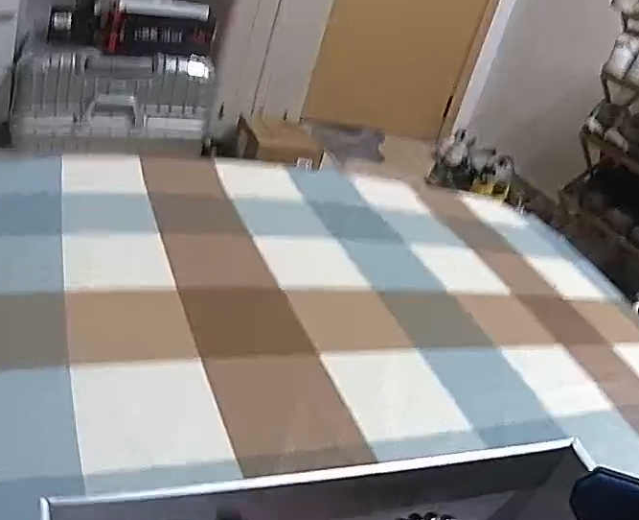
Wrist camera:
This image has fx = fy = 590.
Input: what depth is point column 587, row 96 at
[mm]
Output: 1951 millimetres
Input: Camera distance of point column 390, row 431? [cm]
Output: 27.1 centimetres
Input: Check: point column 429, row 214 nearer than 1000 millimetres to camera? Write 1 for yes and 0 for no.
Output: 1
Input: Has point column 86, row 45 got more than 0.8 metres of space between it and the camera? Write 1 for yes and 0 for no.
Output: 1
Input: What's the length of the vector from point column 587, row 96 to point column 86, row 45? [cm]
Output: 164.8 centimetres
